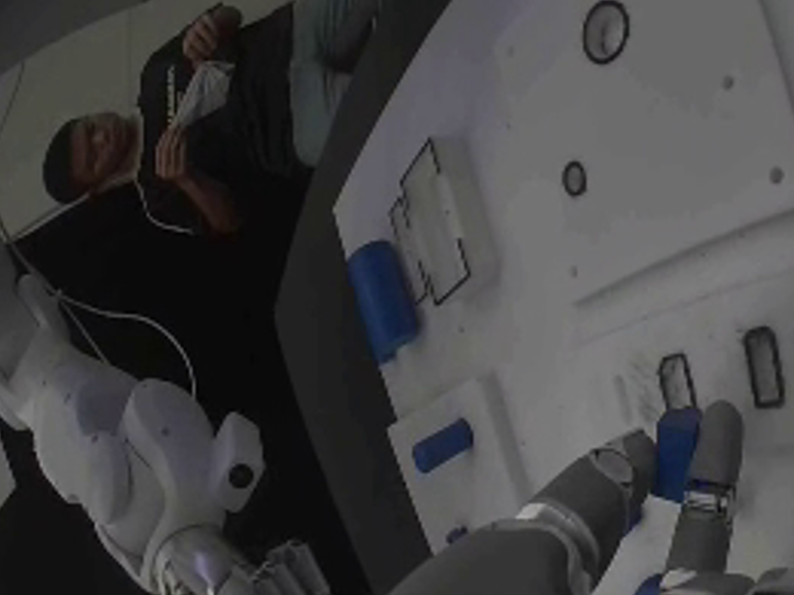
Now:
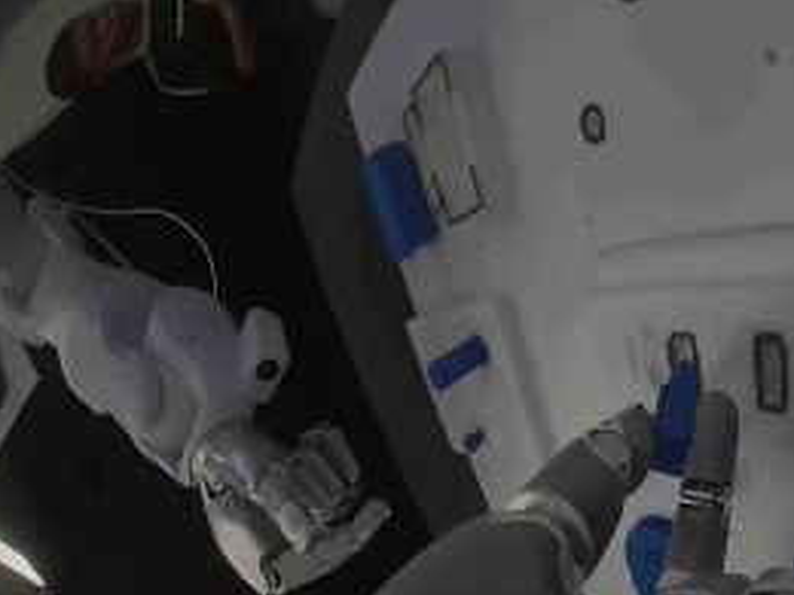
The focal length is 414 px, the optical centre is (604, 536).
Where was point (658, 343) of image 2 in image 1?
[648, 373]
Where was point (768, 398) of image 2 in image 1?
[764, 395]
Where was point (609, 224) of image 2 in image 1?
[593, 268]
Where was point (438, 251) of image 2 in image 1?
[421, 346]
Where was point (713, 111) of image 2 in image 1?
[683, 140]
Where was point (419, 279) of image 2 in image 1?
[401, 380]
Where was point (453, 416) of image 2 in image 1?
[435, 517]
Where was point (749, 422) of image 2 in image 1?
[749, 425]
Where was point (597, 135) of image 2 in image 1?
[578, 188]
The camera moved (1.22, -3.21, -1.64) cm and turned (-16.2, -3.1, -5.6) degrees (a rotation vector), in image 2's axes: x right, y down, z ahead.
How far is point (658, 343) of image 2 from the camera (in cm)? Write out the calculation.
Match in image 1: (648, 373)
Lens distortion: too large to triangulate
Depth by eye ≈ 15.7 cm
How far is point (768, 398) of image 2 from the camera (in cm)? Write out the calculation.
Match in image 1: (764, 395)
Lens distortion: too large to triangulate
Depth by eye ≈ 13.6 cm
